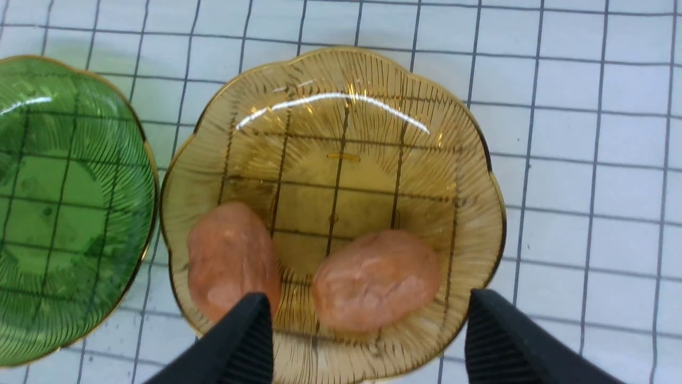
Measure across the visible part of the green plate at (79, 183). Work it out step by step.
True size ≈ 21.1 cm
Opposite edges: (78, 71), (78, 339)
Apparent size = 339 − 71 = 268 px
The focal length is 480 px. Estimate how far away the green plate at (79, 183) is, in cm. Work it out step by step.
Distance = focal length × true size ÷ apparent size = 480 × 21.1 ÷ 268 = 37.8 cm
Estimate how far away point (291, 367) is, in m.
0.355
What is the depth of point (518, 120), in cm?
37.4
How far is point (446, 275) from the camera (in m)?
0.362
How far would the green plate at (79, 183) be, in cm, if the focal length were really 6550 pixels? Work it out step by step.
Distance = focal length × true size ÷ apparent size = 6550 × 21.1 ÷ 268 = 515.7 cm
